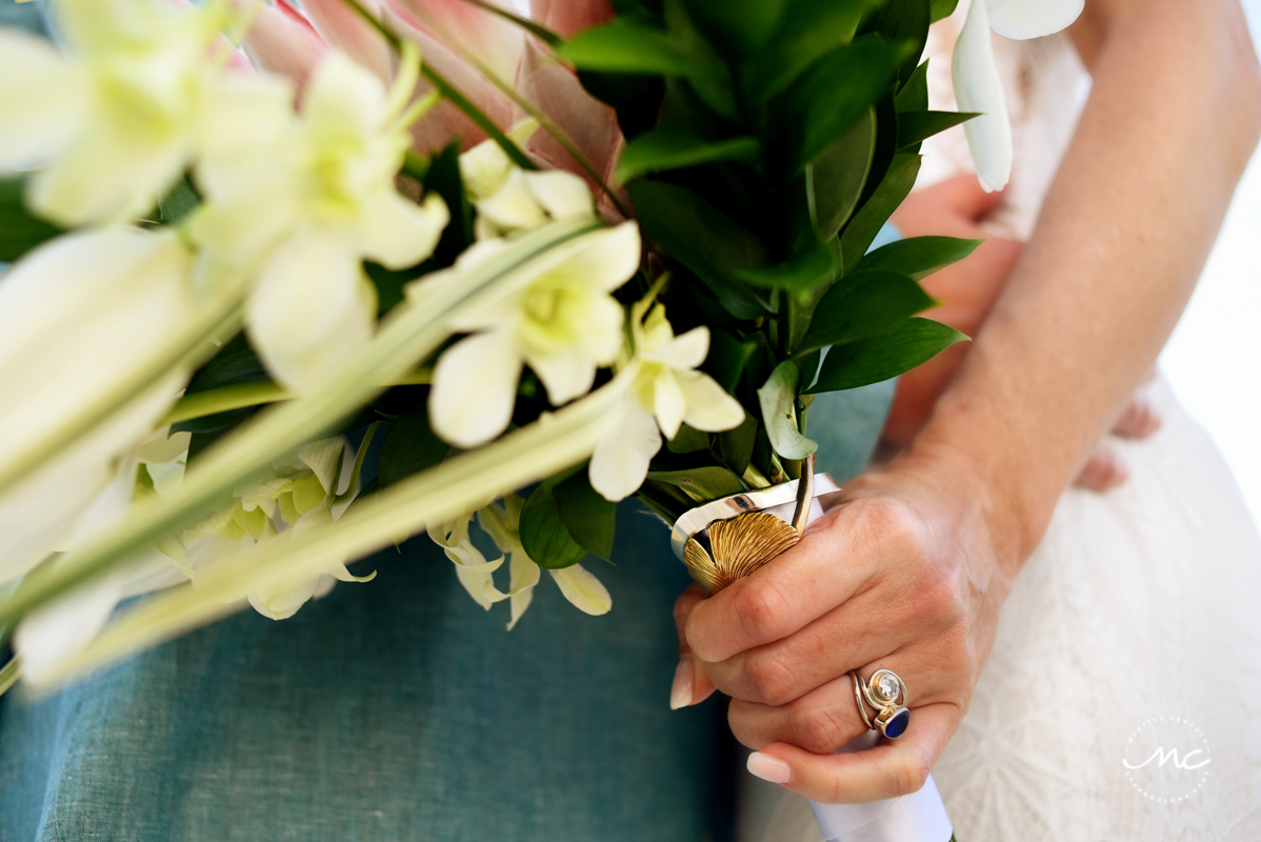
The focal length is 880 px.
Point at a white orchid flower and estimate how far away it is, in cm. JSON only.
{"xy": [317, 219], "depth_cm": 18.7}
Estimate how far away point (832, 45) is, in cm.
22.9
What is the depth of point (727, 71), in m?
0.244
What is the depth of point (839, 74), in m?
0.229
